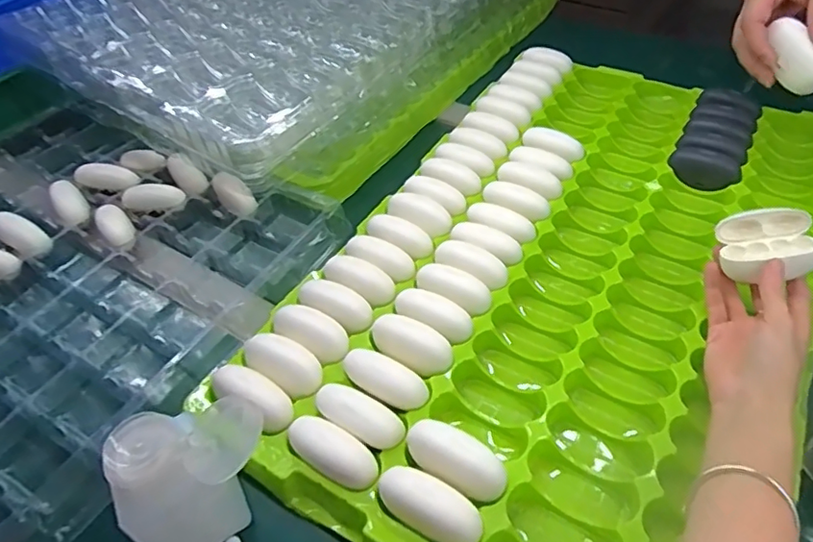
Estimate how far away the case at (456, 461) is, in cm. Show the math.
Endpoints: (408, 430), (505, 488)
Physical size ~ 7.3 cm
Size in the image = sqrt((505 - 408)**2 + (488 - 430)**2) = 113 px
Focal length ~ 560 px
Distance = focal length * physical size / size in the image = 560 * 7.3 / 113 = 36.2 cm
